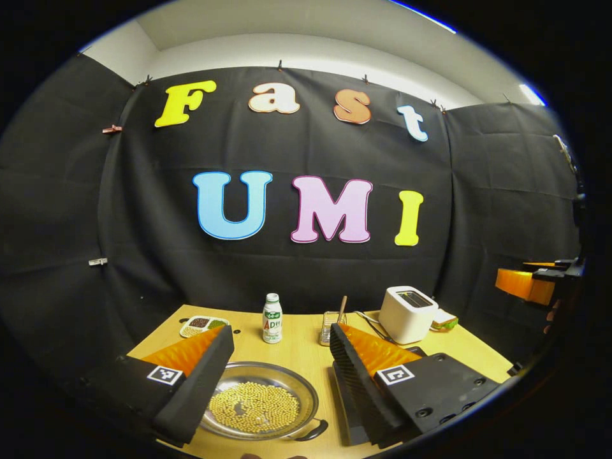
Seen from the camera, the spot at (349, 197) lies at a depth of 0.864 meters.
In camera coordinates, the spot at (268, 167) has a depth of 0.793 meters.
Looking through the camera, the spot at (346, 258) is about 0.888 meters away.
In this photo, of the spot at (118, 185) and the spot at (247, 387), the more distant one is the spot at (118, 185).
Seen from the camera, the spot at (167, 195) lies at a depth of 0.708 meters.
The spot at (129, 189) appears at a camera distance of 0.648 meters.
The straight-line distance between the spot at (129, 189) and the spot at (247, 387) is 0.987 meters.
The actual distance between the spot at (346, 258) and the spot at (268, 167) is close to 0.553 meters.
